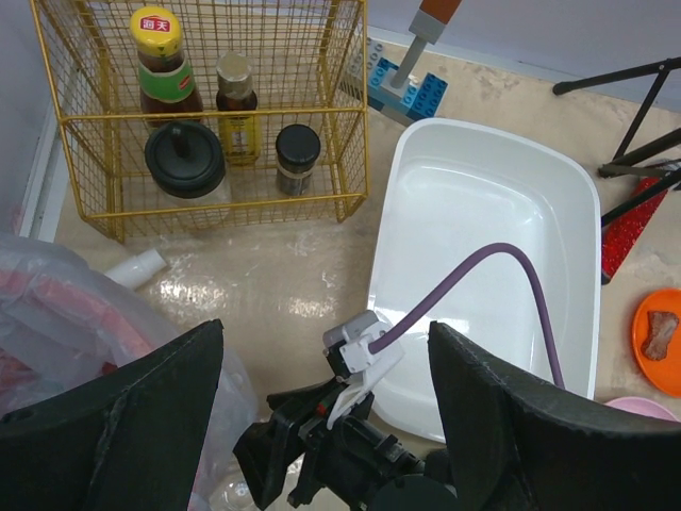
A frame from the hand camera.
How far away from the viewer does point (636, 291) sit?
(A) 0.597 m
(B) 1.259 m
A
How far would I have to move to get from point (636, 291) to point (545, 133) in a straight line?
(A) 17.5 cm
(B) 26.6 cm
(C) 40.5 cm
B
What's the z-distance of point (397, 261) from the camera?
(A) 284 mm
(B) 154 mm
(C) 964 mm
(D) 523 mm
D
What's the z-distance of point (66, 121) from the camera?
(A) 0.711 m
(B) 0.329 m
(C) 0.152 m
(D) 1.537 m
B
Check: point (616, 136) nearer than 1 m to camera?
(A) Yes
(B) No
A
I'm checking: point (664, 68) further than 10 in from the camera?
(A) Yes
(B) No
A
